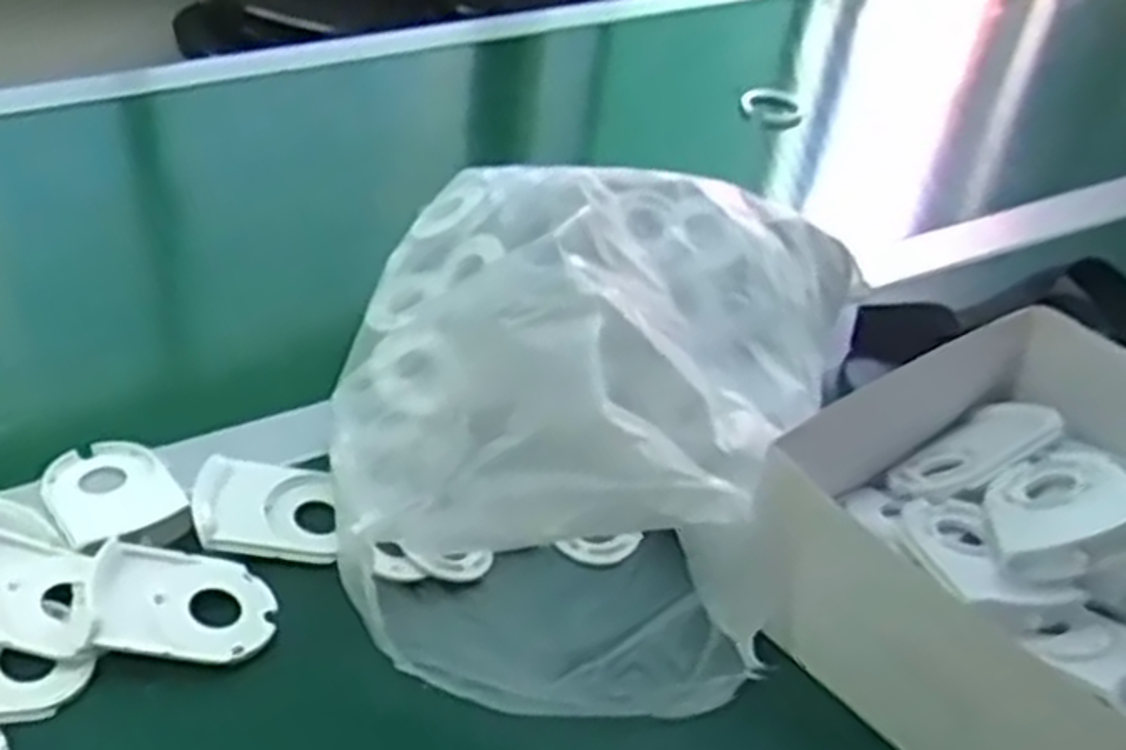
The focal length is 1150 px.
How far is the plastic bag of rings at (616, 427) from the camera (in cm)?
55.7
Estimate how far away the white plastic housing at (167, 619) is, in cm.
49.9
